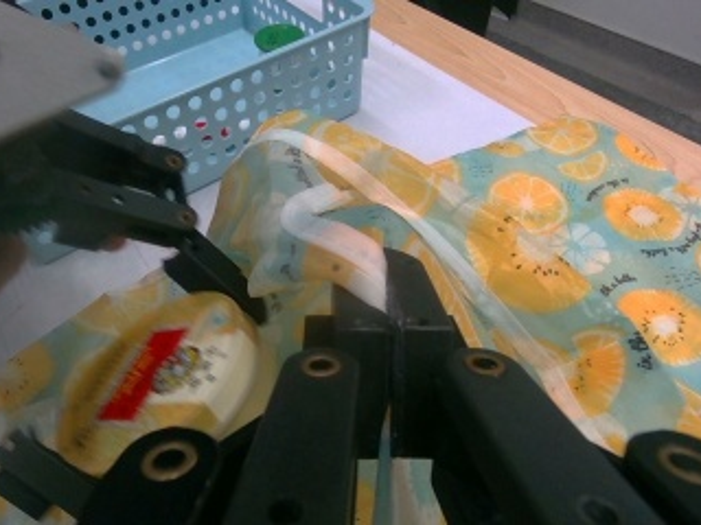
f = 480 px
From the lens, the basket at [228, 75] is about 293 mm away.
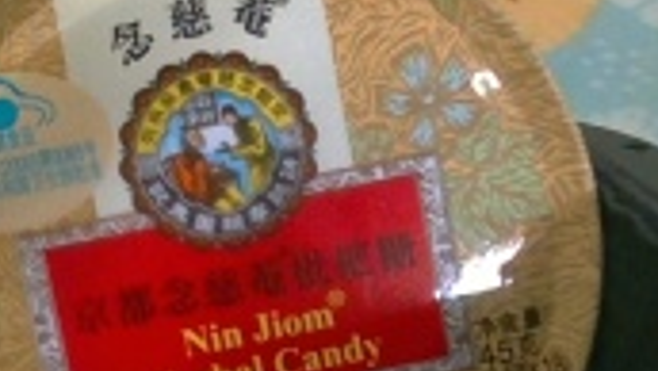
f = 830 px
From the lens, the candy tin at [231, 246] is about 69 mm away.
